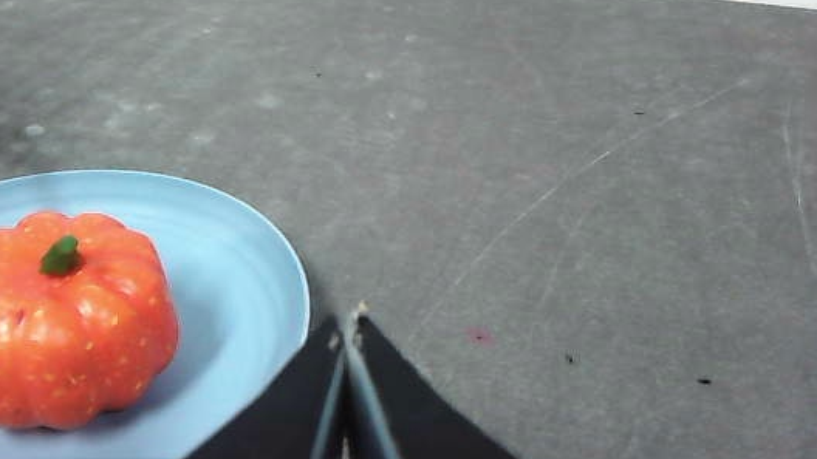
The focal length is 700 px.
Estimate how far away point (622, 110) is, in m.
0.474
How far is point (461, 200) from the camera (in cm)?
37.9
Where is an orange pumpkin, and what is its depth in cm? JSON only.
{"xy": [58, 325], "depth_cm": 21.8}
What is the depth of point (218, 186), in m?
0.383
